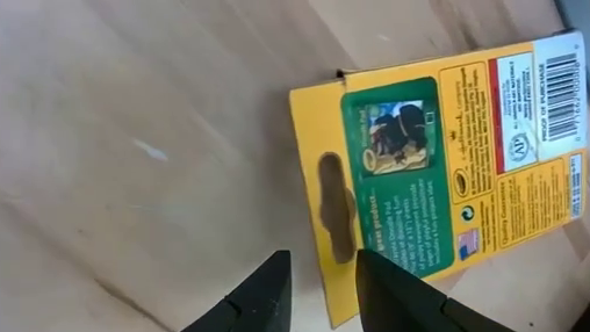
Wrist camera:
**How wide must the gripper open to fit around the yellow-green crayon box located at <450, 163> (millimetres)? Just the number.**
70

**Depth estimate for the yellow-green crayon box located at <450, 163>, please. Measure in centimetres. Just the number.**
12.0

